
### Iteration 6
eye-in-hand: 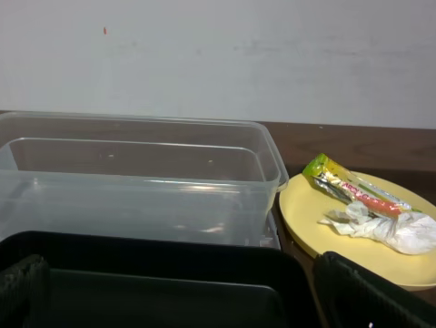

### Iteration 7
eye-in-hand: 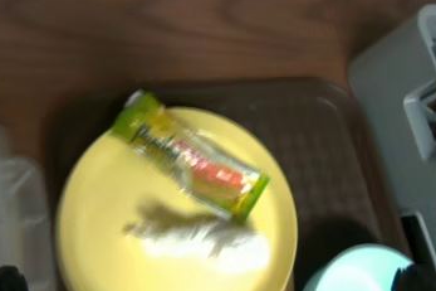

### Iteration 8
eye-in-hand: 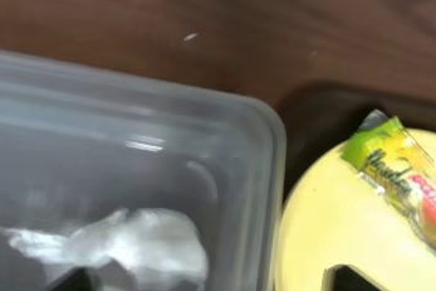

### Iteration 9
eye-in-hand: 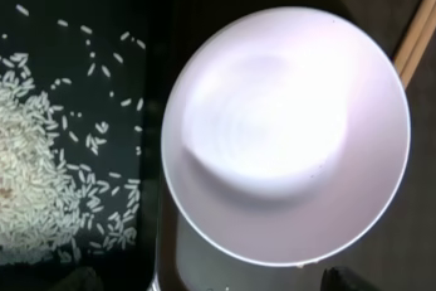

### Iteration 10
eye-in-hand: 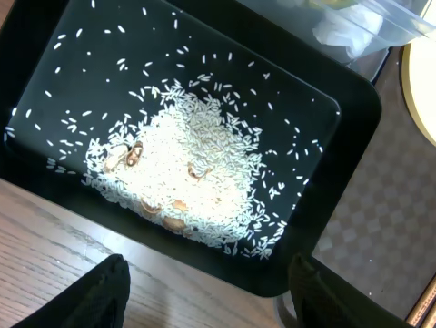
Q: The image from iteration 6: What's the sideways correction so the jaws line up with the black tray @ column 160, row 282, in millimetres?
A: Roughly 18 millimetres to the left for the black tray @ column 160, row 282.
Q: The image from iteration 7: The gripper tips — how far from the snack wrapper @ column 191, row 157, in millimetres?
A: 238 millimetres from the fingertips.
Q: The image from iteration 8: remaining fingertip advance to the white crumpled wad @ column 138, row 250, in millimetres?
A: Around 132 millimetres forward.
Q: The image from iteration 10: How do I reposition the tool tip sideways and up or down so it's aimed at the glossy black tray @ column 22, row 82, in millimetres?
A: 145 millimetres to the left and 29 millimetres up, then it's aligned.
